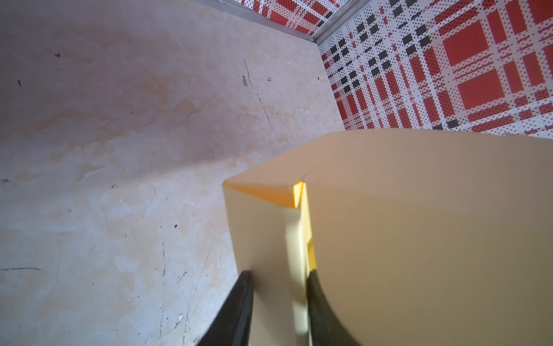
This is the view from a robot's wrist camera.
Taking the spot at column 60, row 295 as the closer one, how much farther is the spot at column 189, row 290?
2.9 in
If you measured from the camera, would the spot at column 276, row 128 or the spot at column 356, row 104 be closer?
the spot at column 276, row 128
Depth of the spot at column 96, row 153 from the viewer?
9.0 in
Measured from the camera, is the spot at column 186, row 329 farther than the spot at column 437, row 125?
nope
